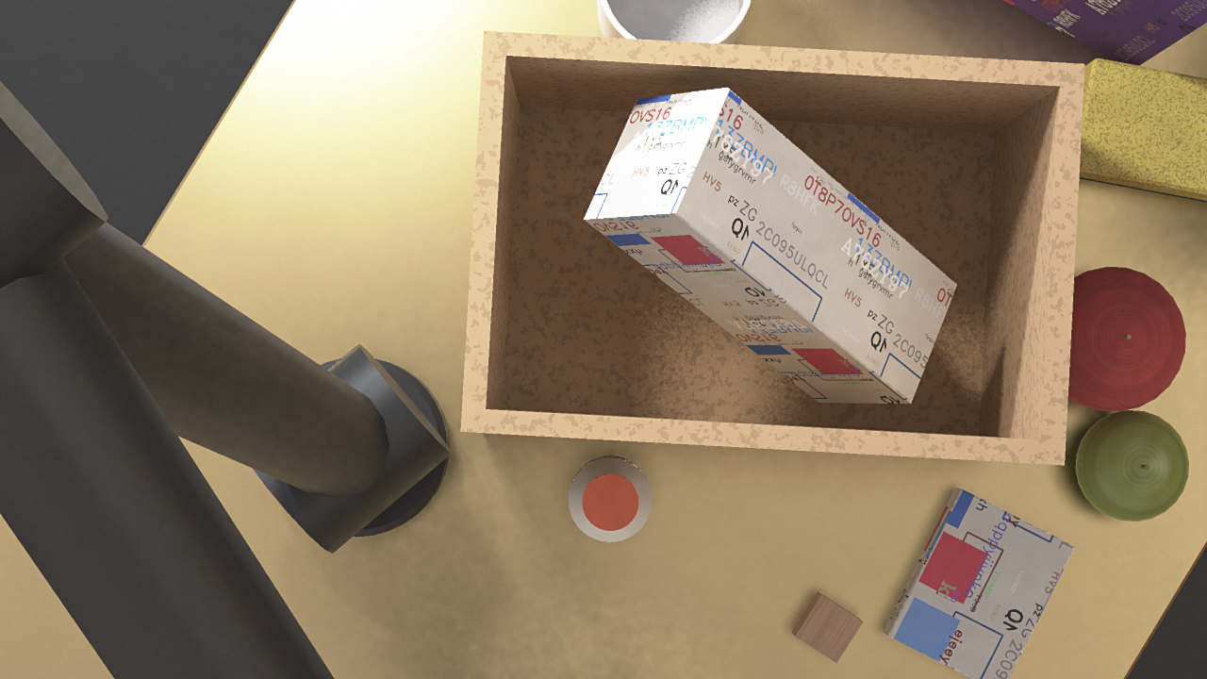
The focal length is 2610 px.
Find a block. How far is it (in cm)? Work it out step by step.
Position in the image: (827, 627)
Edge pixels: (804, 613), (850, 642)
Size in the image = √((850 − 804)² + (642 − 613)²) = 54 px
Physical size ≈ 3.1 cm
Depth = focal length × physical size ÷ size in the image = 2610 × 3.1 ÷ 54 = 149.8 cm
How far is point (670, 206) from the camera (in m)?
1.266
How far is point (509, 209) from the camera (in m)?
1.455
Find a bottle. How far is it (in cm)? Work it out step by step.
Position in the image: (610, 499)
Edge pixels: (590, 460), (628, 537)
Size in the image = √((628 − 590)² + (537 − 460)²) = 86 px
Physical size ≈ 4.7 cm
Depth = focal length × physical size ÷ size in the image = 2610 × 4.7 ÷ 86 = 142.6 cm
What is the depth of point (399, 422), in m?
1.381
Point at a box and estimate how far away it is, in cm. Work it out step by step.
Position in the image: (978, 588)
Edge pixels: (942, 662), (1015, 516)
Size in the image = √((1015 − 942)² + (662 − 516)²) = 163 px
Physical size ≈ 9.3 cm
Depth = focal length × physical size ÷ size in the image = 2610 × 9.3 ÷ 163 = 148.9 cm
